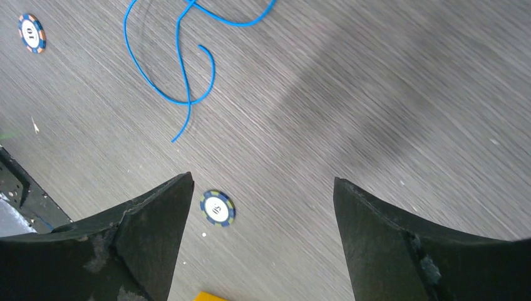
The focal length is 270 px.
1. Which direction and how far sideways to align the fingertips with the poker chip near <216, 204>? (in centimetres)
About 4.7 centimeters to the left, I think.
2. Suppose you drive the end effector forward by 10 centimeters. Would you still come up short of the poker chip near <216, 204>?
Nope
